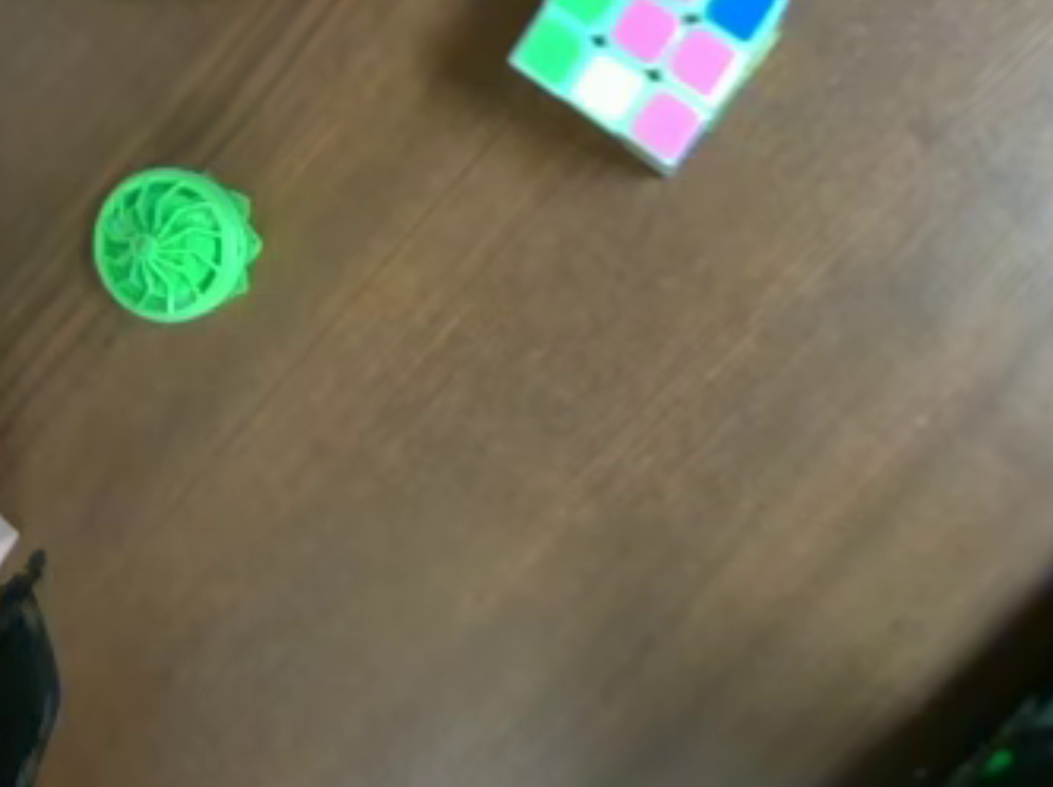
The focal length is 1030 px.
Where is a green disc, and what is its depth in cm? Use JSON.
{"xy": [175, 244], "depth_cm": 34.1}
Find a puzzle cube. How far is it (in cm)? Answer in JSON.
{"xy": [646, 39], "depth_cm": 28.5}
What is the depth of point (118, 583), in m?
0.380
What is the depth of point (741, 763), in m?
0.347
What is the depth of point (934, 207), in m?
0.329
